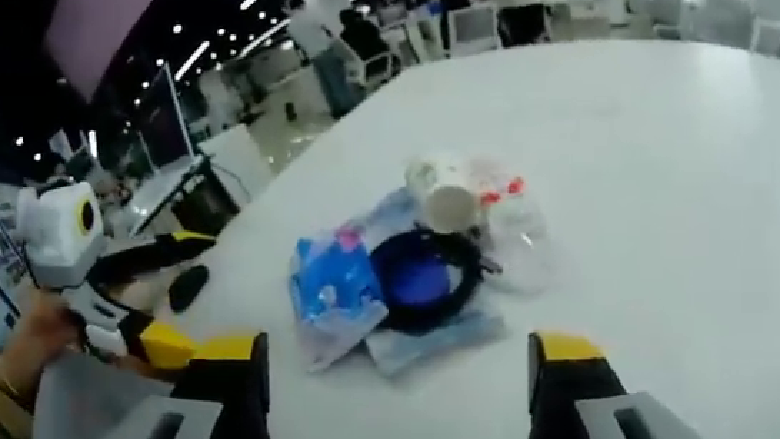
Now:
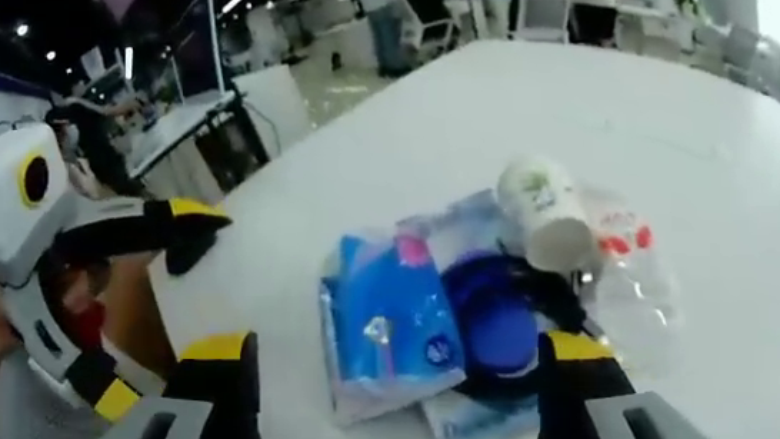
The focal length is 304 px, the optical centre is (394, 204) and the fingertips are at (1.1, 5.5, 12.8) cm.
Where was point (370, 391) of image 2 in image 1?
[322, 328]
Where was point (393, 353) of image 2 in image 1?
[338, 307]
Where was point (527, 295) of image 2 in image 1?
[438, 254]
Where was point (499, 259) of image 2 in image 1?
[413, 233]
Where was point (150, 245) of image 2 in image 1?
[164, 264]
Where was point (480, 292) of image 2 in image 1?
[399, 256]
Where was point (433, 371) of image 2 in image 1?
[363, 309]
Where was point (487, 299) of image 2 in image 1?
[406, 260]
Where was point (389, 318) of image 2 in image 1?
[334, 284]
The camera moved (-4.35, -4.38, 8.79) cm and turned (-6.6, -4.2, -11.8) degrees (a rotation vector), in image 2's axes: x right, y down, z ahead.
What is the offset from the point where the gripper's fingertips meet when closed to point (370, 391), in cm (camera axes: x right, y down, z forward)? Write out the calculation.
In image 1: (322, 328)
Lens distortion: too large to triangulate
Depth by eye ≈ 14.4 cm
Right of the camera ≈ -1.3 cm
Down from the camera ≈ 10.2 cm
From the fingertips = (right, down, depth) - fingertips = (-1.3, 10.2, 14.4) - (1.1, 5.5, 12.8) = (-2.4, 4.7, 1.6) cm
Between the fingers? no
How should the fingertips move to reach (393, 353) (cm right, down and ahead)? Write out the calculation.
In image 1: (338, 307)
Lens distortion: too large to triangulate
Depth by eye ≈ 16.9 cm
Right of the camera ≈ -0.1 cm
Down from the camera ≈ 9.1 cm
From the fingertips = (right, down, depth) - fingertips = (-0.1, 9.1, 16.9) - (1.1, 5.5, 12.8) = (-1.2, 3.6, 4.1) cm
Between the fingers? no
